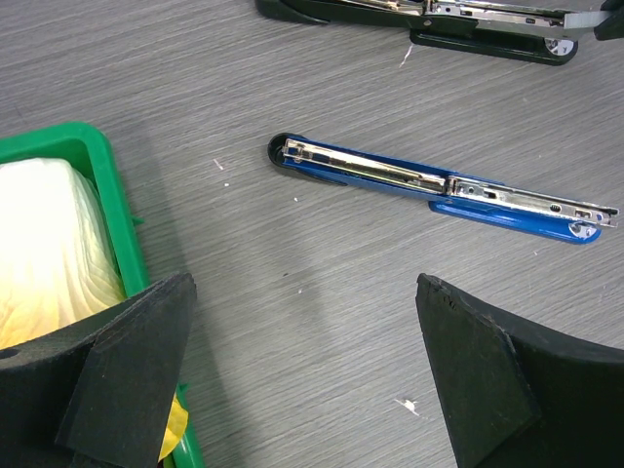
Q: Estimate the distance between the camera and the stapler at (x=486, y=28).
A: 32.0 centimetres
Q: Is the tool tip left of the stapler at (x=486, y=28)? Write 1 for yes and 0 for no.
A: 1
